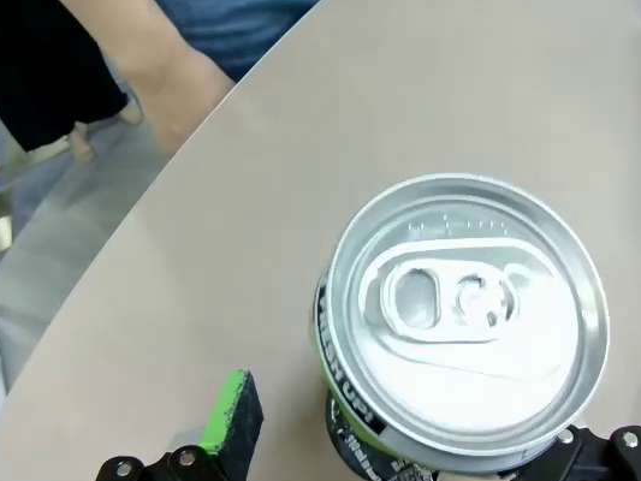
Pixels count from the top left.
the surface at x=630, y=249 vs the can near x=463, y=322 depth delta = 14.5 cm
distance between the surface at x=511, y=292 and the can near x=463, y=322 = 1.1 cm
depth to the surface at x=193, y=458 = 9.0 cm
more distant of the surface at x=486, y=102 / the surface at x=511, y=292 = the surface at x=486, y=102
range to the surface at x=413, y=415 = 6.4 cm
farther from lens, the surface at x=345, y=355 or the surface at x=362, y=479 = the surface at x=362, y=479
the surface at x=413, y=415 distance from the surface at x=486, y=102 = 25.5 cm
